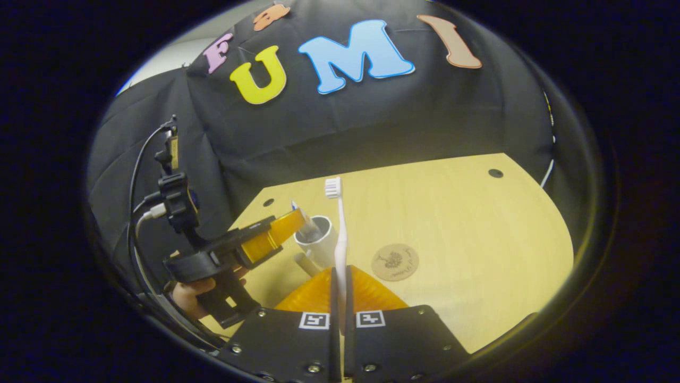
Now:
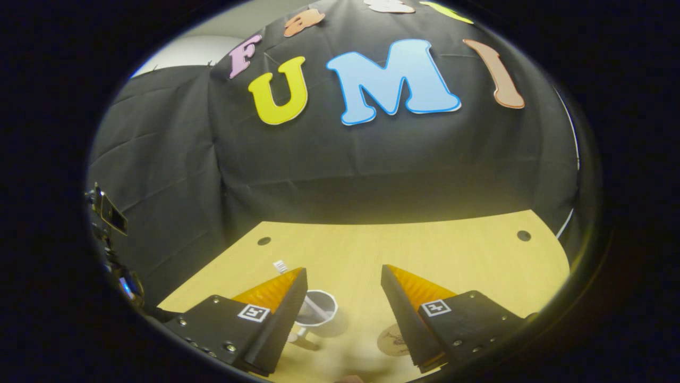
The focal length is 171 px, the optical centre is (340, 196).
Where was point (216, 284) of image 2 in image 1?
hidden
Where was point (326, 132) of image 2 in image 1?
[306, 102]
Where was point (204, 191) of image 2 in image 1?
[206, 175]
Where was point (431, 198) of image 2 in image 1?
[403, 144]
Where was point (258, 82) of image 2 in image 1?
[238, 72]
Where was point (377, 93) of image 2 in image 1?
[344, 67]
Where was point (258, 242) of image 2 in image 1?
[263, 205]
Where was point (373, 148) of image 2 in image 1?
[347, 109]
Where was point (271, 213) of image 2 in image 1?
[269, 179]
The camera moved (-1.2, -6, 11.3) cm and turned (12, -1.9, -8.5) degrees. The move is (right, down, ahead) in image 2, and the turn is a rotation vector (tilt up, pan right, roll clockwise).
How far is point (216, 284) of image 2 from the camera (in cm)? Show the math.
Match in image 1: hidden, so can't triangulate
Depth ~ 33.9 cm
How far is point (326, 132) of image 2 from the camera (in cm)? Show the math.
Match in image 1: (306, 102)
Lens distortion: too large to triangulate
Depth ~ 54.0 cm
